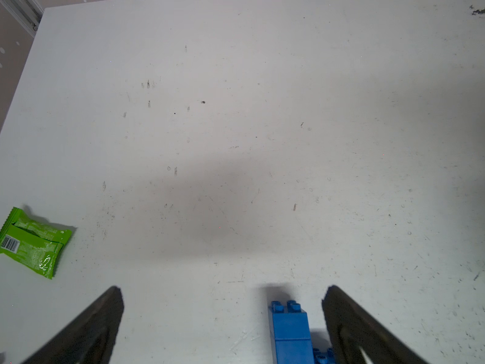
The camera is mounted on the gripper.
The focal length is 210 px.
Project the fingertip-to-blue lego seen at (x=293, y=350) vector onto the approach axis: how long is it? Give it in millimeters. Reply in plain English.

34 mm from the fingertips.

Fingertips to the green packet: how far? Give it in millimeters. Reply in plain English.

That's about 269 mm.

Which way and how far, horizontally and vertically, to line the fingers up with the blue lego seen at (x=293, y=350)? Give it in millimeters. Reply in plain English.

Go 62 mm to the right and 116 mm down.

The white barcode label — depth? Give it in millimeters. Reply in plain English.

Estimated at 244 mm.

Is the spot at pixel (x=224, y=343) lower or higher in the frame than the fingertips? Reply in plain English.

The spot at pixel (x=224, y=343) is lower in the frame.

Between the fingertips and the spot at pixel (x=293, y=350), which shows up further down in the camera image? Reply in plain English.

In the camera image, the spot at pixel (x=293, y=350) appears further down.

